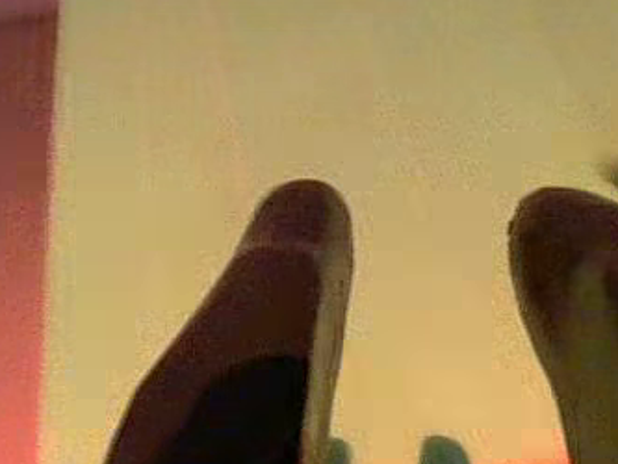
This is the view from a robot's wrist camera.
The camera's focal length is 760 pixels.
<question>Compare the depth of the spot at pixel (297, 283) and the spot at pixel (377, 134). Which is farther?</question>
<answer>spot at pixel (377, 134)</answer>
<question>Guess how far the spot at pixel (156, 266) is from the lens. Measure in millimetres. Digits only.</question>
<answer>287</answer>
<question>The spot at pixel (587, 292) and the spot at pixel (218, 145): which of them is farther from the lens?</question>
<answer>spot at pixel (218, 145)</answer>
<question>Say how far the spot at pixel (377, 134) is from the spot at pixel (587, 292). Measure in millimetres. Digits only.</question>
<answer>252</answer>
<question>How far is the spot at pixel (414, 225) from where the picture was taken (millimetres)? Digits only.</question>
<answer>286</answer>
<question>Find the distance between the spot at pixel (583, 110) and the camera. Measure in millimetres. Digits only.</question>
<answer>317</answer>
